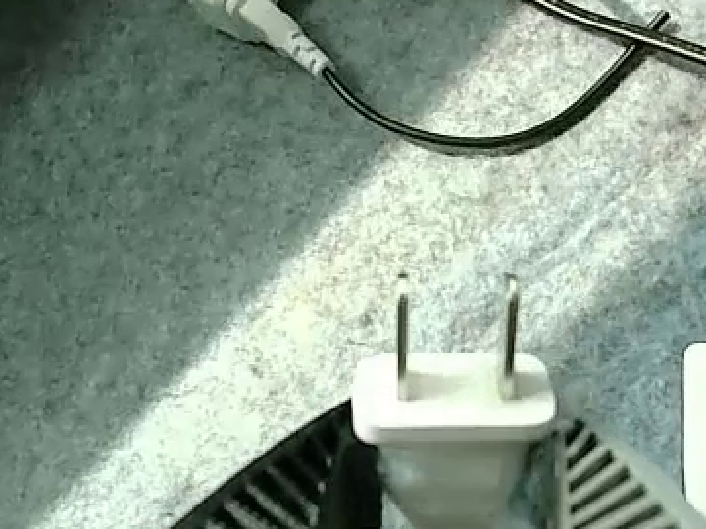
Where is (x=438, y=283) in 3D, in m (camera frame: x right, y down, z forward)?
(0.026, 0.006, 0.274)

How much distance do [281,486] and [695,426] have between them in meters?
0.149

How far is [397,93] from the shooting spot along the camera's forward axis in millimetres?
295

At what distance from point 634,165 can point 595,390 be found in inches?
2.73

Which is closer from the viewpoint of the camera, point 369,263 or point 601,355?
point 601,355

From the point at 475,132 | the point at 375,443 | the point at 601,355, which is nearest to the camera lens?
the point at 375,443

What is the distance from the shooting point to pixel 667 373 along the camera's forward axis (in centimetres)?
24.4

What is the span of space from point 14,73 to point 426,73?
162 mm

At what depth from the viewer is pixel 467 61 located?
28.9 centimetres

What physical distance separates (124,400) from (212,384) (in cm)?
3.2

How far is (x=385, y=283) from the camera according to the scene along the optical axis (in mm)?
280

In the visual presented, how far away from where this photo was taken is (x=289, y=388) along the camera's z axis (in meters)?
0.283

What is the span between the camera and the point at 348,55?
30.5 cm

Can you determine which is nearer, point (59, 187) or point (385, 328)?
point (385, 328)

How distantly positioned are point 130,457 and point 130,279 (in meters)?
0.060

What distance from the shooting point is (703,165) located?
0.835 ft

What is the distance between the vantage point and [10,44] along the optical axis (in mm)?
355

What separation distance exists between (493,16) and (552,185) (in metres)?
0.062

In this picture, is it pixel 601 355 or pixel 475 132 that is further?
pixel 475 132

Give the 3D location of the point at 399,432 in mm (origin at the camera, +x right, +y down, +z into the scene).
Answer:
(6, 22, 114)

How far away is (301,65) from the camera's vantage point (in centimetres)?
31.0

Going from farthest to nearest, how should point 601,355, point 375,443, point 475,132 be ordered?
point 475,132 → point 601,355 → point 375,443

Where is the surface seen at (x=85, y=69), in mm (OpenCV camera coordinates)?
(-97, -71, 340)
